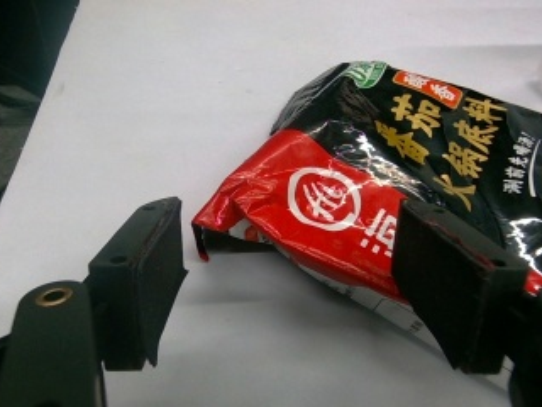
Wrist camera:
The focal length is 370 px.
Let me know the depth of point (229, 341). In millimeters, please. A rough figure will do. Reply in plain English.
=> About 115 millimeters.
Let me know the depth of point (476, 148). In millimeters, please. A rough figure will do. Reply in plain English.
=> About 156 millimeters.
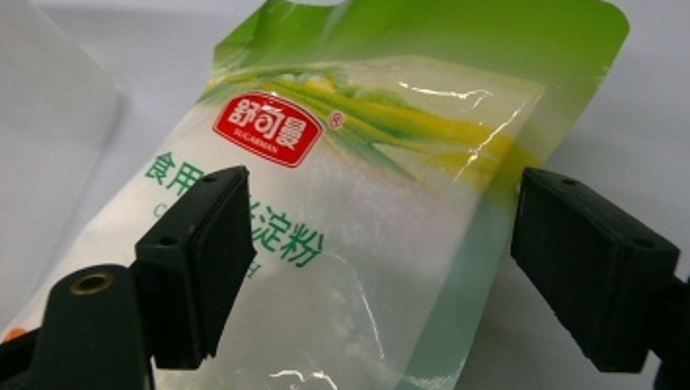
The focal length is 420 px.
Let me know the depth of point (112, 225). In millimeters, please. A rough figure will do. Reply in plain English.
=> About 137 millimeters.
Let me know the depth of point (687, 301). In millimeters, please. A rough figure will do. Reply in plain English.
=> About 63 millimeters.
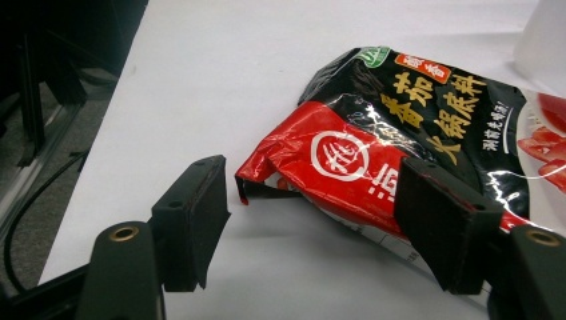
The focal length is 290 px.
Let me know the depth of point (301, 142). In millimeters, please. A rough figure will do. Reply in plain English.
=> About 121 millimeters.
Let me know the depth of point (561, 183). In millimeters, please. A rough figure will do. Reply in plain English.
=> About 117 millimeters.
